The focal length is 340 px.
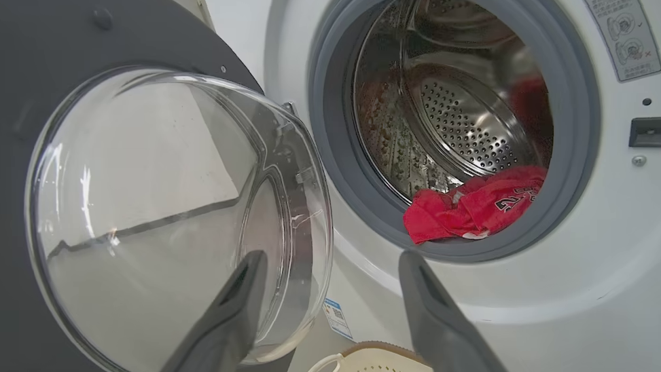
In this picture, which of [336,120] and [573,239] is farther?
[336,120]

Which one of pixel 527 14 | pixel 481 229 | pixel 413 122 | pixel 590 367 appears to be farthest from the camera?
pixel 413 122

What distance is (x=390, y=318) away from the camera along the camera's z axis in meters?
0.527

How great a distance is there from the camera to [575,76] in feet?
0.815

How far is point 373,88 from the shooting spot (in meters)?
0.603

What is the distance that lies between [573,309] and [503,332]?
9.1 centimetres

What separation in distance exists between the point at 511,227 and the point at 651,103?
0.503 ft

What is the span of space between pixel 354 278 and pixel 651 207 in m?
0.389

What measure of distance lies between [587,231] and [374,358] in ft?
1.179

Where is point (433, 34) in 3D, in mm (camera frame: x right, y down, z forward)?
(177, -260, 593)

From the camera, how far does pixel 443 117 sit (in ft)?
2.195

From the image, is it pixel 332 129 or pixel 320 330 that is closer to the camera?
pixel 332 129

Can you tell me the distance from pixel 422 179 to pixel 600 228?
1.276 feet

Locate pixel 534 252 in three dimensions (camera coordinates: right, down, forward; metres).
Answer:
(0.206, 0.068, 0.334)

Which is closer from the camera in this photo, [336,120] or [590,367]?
[590,367]

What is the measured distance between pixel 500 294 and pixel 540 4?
0.972 feet

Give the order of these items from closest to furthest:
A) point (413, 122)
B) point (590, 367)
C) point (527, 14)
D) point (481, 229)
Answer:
point (527, 14) < point (590, 367) < point (481, 229) < point (413, 122)

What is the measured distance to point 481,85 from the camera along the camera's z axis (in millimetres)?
617

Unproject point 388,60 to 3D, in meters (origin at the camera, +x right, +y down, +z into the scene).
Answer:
(0.104, -0.225, 0.617)

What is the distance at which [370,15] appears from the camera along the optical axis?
372 millimetres

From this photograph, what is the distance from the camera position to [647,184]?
0.244 meters

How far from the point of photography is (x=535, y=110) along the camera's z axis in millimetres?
576

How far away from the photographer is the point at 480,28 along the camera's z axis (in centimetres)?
55.0
